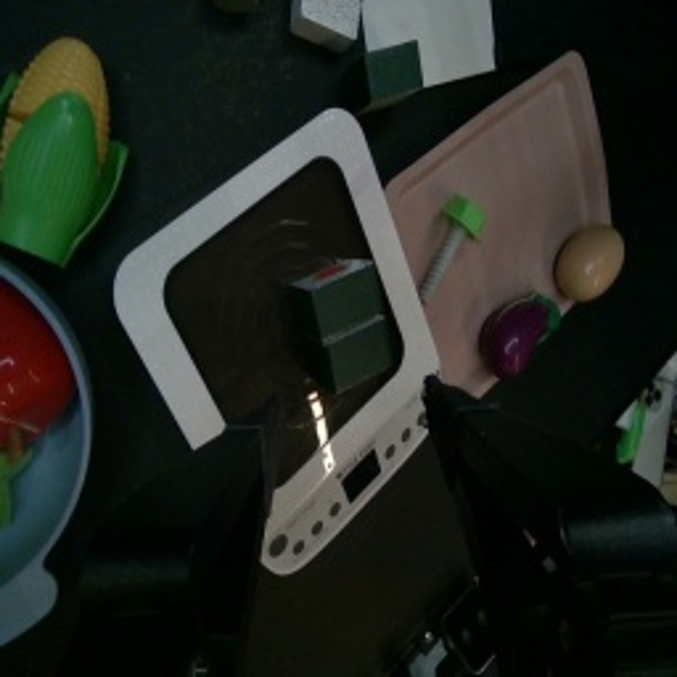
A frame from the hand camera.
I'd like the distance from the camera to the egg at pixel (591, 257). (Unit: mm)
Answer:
Looks like 329 millimeters.
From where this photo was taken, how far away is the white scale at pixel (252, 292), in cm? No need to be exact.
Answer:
About 23 centimeters.
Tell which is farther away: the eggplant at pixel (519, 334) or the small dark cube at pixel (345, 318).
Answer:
The eggplant is further away.
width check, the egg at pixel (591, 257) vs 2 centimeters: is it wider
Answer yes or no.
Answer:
Yes
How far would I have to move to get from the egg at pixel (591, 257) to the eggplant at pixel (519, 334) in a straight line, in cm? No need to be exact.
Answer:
roughly 9 centimeters
